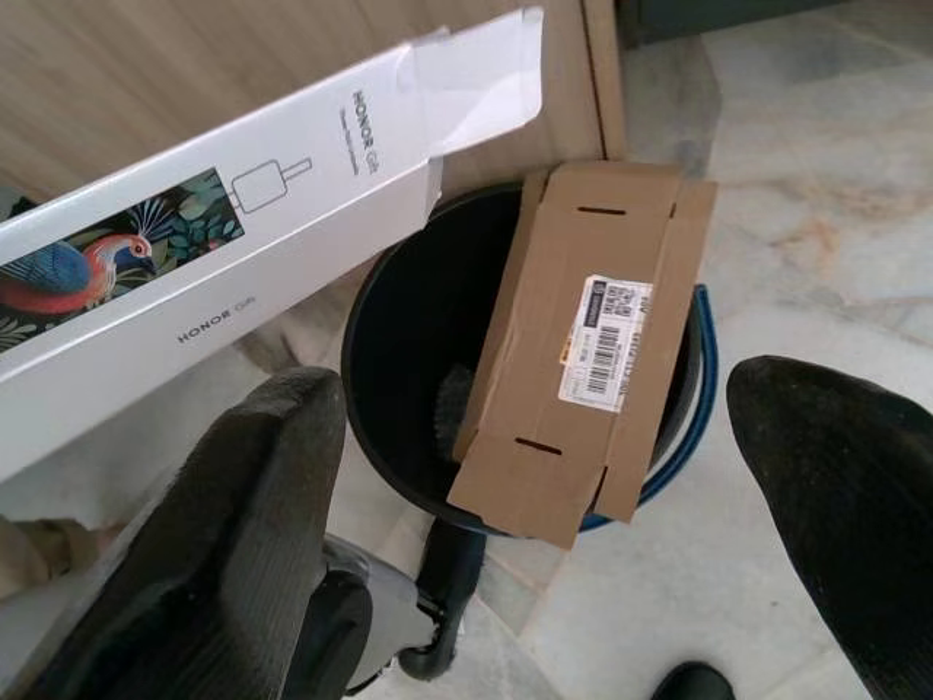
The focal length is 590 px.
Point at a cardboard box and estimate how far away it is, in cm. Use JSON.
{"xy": [585, 352], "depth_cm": 41.3}
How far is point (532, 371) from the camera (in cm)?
42.4
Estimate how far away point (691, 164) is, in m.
0.73
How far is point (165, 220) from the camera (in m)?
0.19
